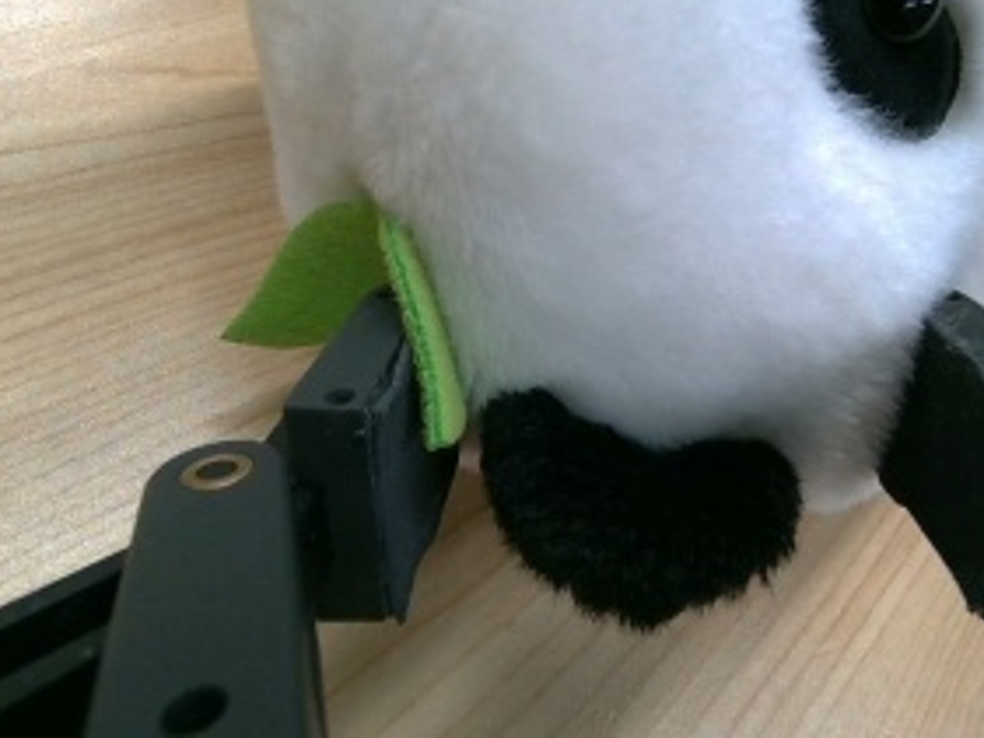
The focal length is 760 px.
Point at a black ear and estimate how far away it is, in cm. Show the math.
Location: (649, 529)
Edge pixels: (607, 614), (646, 450)
Apparent size = sqrt((646 - 607)^2 + (614 - 450)^2) = 169 px
Real size: about 1.9 cm
Distance = focal length * real size / apparent size = 760 * 1.9 / 169 = 8.5 cm
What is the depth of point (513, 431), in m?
0.079
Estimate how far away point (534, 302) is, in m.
0.090
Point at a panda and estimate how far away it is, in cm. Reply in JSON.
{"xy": [723, 120], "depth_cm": 8.2}
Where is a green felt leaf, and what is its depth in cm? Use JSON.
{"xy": [327, 274], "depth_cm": 9.8}
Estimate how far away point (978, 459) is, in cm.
7.4
